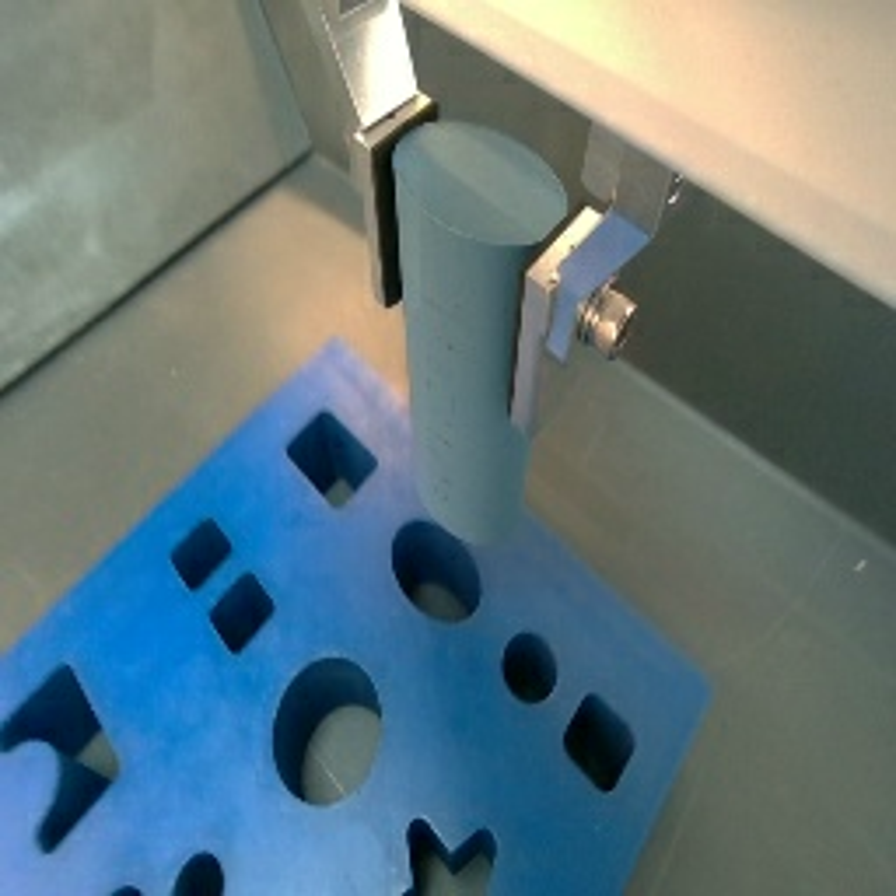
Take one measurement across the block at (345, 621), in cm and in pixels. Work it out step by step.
Physical span ≈ 26.2 cm
Endpoints: (43, 621), (642, 621)
Span in the image = 642 - 43 = 599 px
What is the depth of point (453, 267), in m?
0.12
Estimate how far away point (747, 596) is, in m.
0.29
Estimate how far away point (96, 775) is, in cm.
24.1
